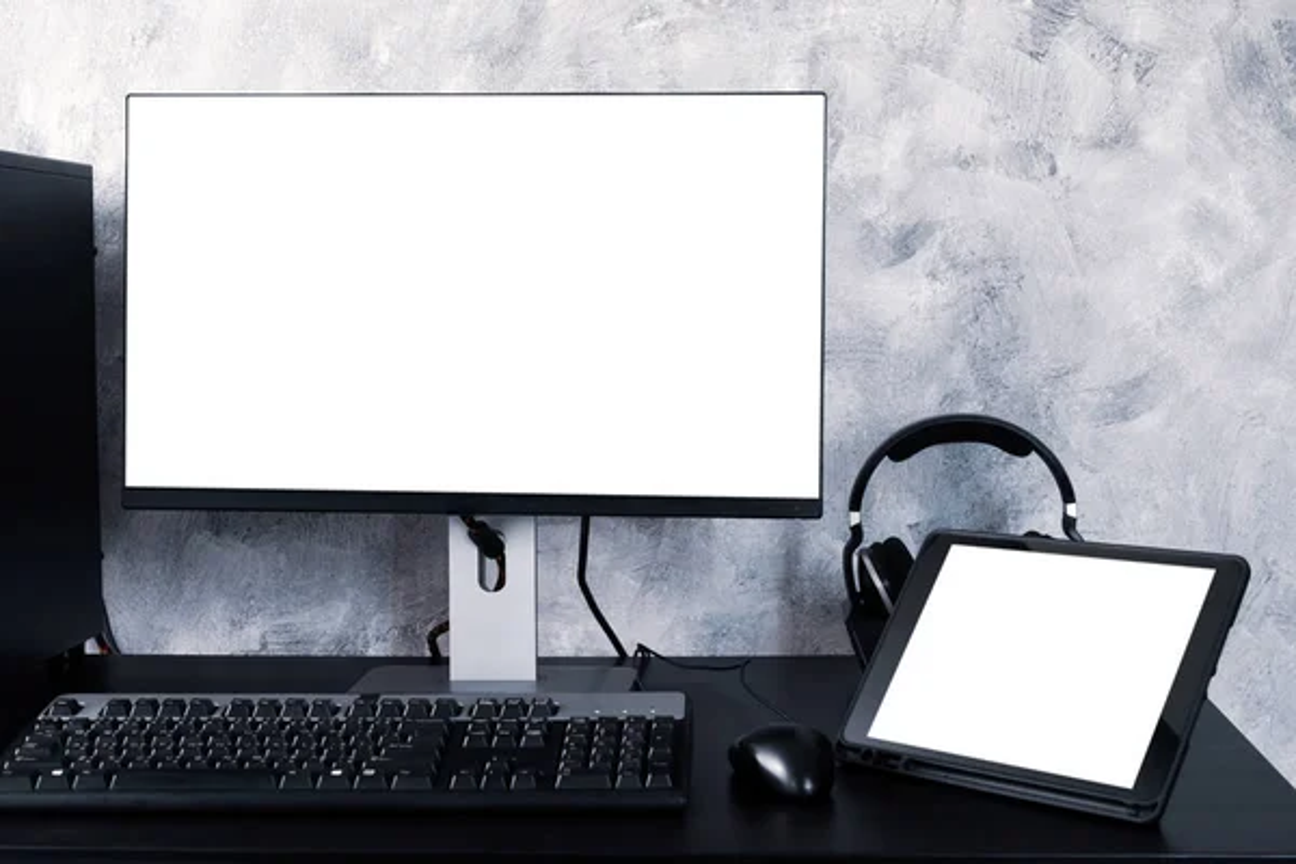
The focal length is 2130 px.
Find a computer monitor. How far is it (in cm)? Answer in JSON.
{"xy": [480, 314], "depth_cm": 157.5}
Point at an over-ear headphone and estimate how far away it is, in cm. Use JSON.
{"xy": [893, 554], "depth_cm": 163.3}
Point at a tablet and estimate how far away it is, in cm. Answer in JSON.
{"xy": [1046, 670], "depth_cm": 142.8}
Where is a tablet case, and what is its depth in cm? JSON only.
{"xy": [1016, 783], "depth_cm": 138.6}
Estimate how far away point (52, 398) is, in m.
1.627
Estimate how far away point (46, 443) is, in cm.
161.5
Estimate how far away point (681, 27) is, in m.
1.733
